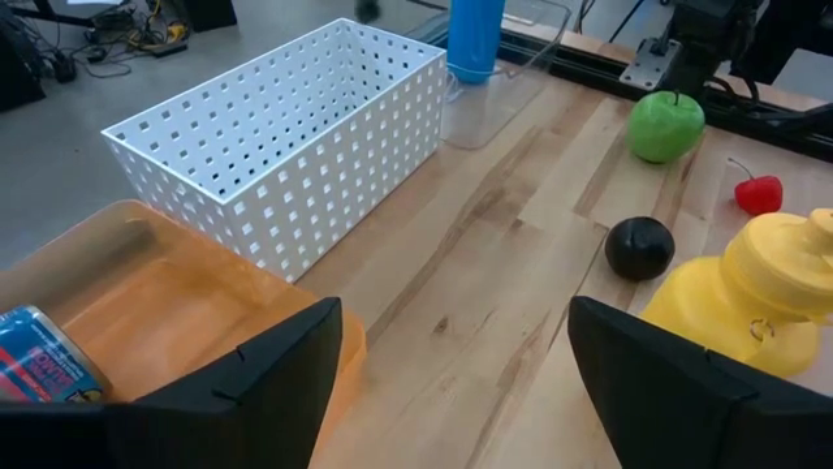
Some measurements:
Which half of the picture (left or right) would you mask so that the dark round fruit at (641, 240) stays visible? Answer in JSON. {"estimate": "left"}
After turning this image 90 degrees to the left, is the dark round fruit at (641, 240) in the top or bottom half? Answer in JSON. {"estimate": "top"}
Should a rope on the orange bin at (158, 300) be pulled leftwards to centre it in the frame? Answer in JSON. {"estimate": "no"}
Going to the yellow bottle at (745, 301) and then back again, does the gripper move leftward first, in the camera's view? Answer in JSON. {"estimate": "no"}
